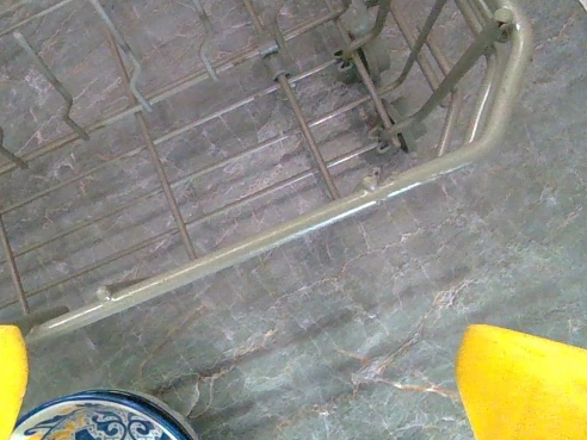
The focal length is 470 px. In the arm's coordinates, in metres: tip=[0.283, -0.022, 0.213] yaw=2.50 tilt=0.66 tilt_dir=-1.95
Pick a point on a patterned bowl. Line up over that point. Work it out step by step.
Patterned bowl: pixel (90, 426)
Where the gripper would land: (303, 289)
Gap right in the image ≈ -0.109 m
Gap up in the image ≈ -0.069 m
Image right, in the arm's axes = (cos(yaw), sin(yaw)) = (cos(2.50), sin(2.50)) = (-0.801, 0.598)
Image up, in the arm's axes = (-sin(yaw), cos(yaw)) = (-0.598, -0.801)
Move = gap right * image right + gap up * image up = -0.109 * (-0.801, 0.598) + (-0.069) * (-0.598, -0.801) = (0.129, -0.010) m
New position = tip + move = (0.283, -0.022) + (0.129, -0.010) = (0.412, -0.032) m
Length of the move = sqrt(0.129^2 + (-0.010)^2) = 0.129 m
Lined up already (within 0.02 m)? 0.129 >= 0.02, so no
